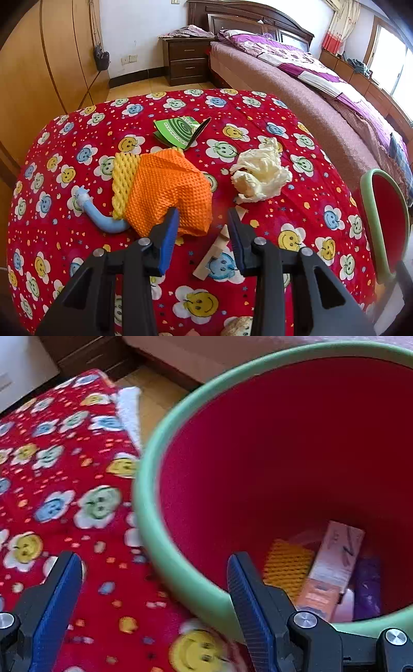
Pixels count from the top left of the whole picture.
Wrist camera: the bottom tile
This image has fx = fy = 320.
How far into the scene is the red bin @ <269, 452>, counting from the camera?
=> 0.319 m
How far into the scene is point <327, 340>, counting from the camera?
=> 0.530 m
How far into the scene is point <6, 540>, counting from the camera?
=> 0.235 m
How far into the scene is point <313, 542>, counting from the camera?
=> 0.394 m
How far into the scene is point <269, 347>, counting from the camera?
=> 0.666 m
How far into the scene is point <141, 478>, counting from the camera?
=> 0.196 m
